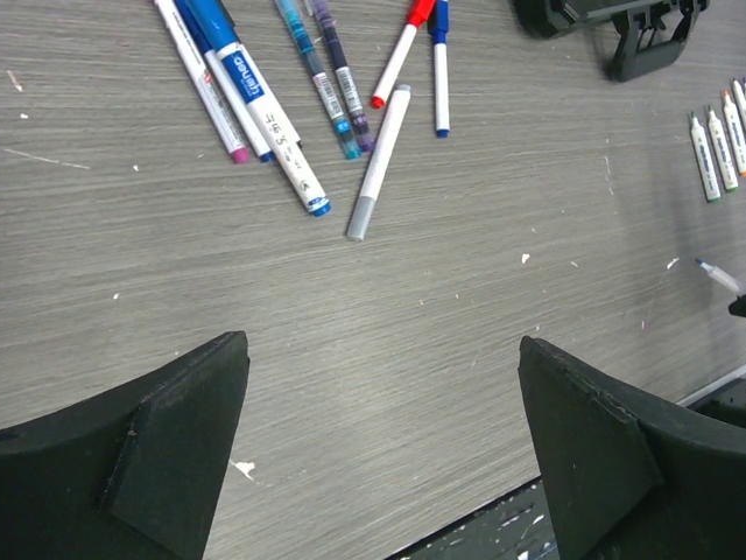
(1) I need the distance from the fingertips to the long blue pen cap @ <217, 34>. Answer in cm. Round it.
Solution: 23
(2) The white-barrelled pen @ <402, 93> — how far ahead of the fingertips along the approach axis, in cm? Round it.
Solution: 26
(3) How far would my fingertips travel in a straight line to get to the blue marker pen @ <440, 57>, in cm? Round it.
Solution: 31
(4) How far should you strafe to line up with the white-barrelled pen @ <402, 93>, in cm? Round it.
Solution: right: 1
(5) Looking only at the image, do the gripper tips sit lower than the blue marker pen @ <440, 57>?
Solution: yes
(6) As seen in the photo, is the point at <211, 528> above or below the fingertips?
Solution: below
